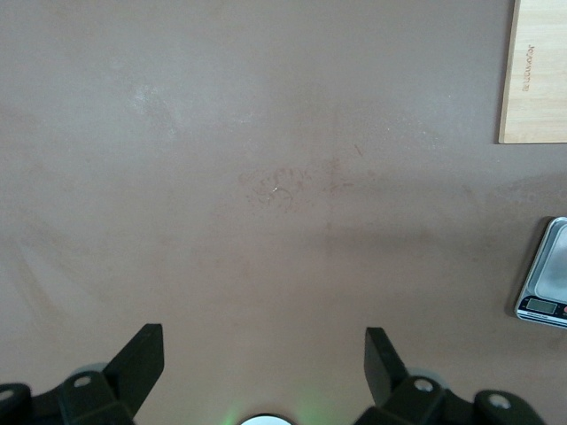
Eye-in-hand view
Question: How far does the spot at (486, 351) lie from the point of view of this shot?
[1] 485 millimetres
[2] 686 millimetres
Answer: 2

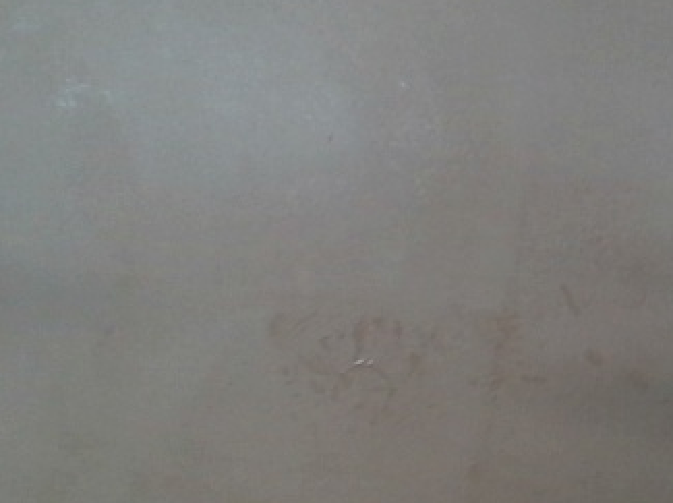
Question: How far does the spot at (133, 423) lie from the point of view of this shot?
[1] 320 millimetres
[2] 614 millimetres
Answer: 2

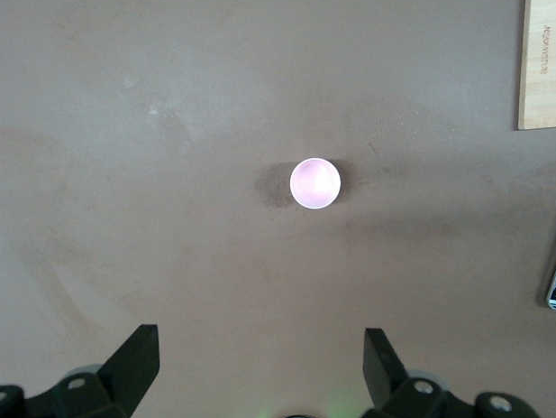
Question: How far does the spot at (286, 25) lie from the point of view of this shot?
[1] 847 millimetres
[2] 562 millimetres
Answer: 2

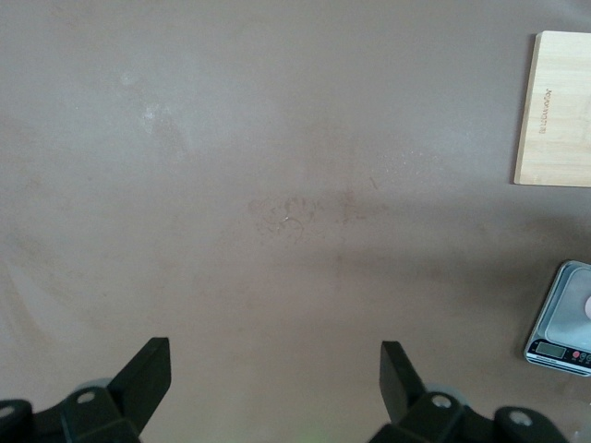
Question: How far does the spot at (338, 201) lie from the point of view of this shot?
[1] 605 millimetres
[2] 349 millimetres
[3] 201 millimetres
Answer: 1

